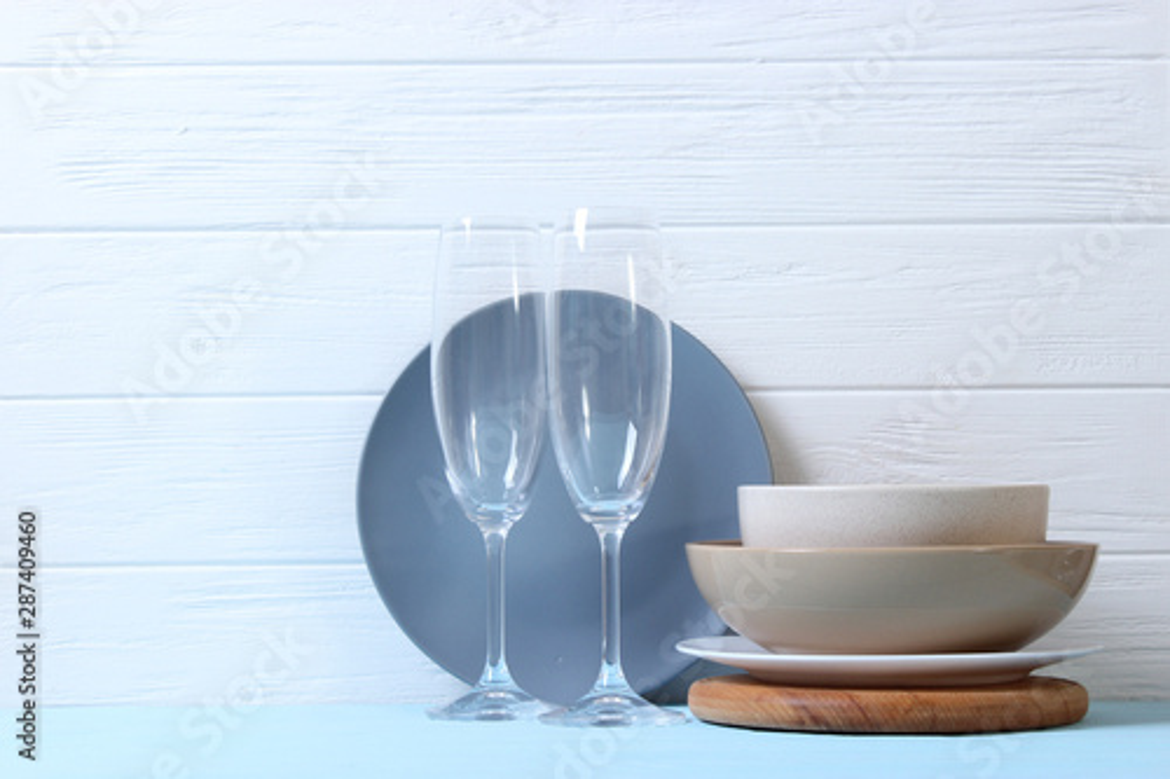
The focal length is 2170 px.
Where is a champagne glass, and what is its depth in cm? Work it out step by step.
Pixel: (607, 415)
Edge pixels: (607, 214), (611, 724)
Apparent span = √((611 - 607)² + (724 - 214)²) = 510 px
Real span ≈ 24.8 cm
Distance = focal length × real span / apparent span = 2170 × 24.8 / 510 = 105.5 cm
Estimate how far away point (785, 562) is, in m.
1.000
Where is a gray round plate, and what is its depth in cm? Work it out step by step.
Pixel: (555, 539)
Edge pixels: (373, 571), (771, 478)
Apparent span = √((771 - 373)² + (571 - 478)²) = 409 px
Real span ≈ 21.9 cm
Distance = focal length × real span / apparent span = 2170 × 21.9 / 409 = 116.2 cm
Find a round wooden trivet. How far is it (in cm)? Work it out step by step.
Pixel: (888, 705)
Edge pixels: (691, 705), (1084, 705)
Apparent span = 1084 - 691 = 393 px
Real span ≈ 18.1 cm
Distance = focal length × real span / apparent span = 2170 × 18.1 / 393 = 99.9 cm
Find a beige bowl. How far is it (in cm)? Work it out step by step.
Pixel: (892, 597)
Edge pixels: (705, 597), (1079, 597)
Apparent span = 1079 - 705 = 374 px
Real span ≈ 17.3 cm
Distance = focal length × real span / apparent span = 2170 × 17.3 / 374 = 100.4 cm
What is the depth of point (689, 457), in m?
1.177
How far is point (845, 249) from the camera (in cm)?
120.5
